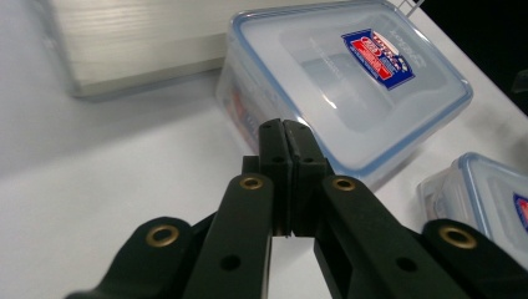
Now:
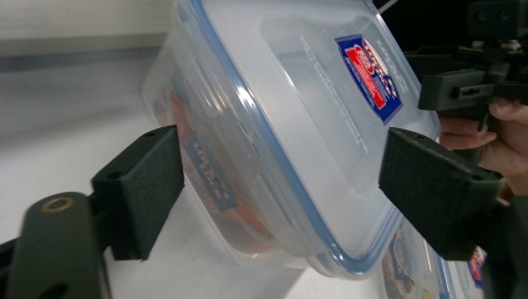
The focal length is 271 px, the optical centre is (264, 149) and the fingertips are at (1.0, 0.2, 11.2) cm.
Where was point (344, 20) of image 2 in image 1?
[354, 21]
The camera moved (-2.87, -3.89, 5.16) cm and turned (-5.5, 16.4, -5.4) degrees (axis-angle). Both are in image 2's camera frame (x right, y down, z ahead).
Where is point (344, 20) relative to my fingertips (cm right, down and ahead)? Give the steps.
Match in image 1: (354, 21)
Lens distortion: small
Corrected for the turn = (354, 21) rotated by (5.5, -16.4, 5.4) degrees = (288, 2)
Shift in x = 288 - 344 = -56 px
Pixels from centre = 288 - 264 = 24 px
Depth = (focal length * move right - pixels from centre * move ahead) / shift = (271 * (-2.87) - 24 * 5.16) / (-56) = (-777.77 - 123.84) / (-56) = -901.61 / (-56) = 16.1 cm
Right of the camera = (x - centre x) * depth / focal length = (344 - 264) * 16.1 / 271 = 4.8 cm
Down from the camera = (y - centre y) * depth / focal length = (20 - 149) * 16.1 / 271 = -7.7 cm
From the fingertips = (right, down, depth) - fingertips = (4.8, -7.7, 16.1) - (1.0, 0.2, 11.2) = (3.8, -7.9, 4.9) cm
Would closing now pinch that exact spot? no
